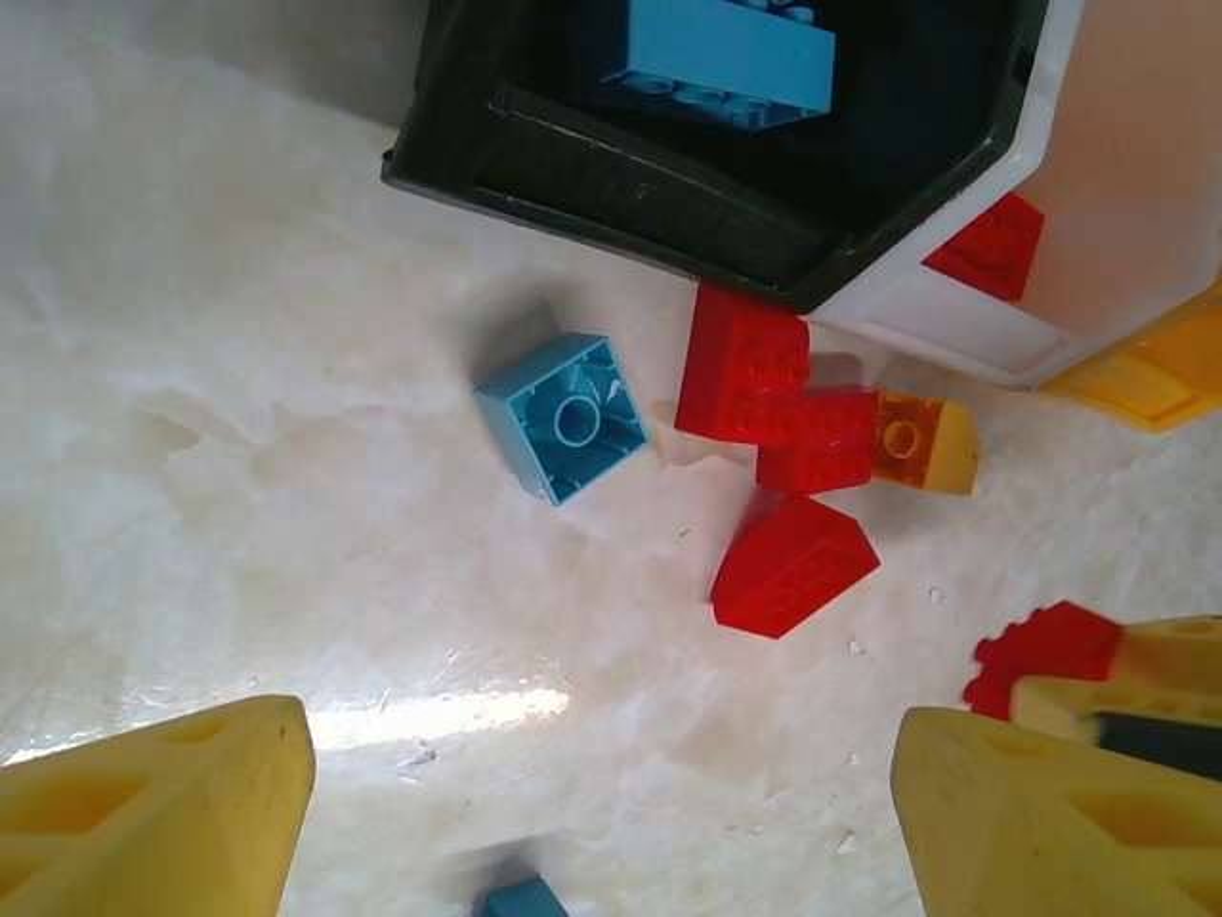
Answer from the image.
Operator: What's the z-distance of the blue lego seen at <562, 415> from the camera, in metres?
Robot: Roughly 0.194 m
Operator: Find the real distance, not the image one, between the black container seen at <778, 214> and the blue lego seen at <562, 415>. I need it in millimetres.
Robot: Roughly 72 mm
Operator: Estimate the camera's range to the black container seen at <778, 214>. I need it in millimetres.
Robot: Roughly 180 mm
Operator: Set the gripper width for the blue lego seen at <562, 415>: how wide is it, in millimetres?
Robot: Roughly 35 mm
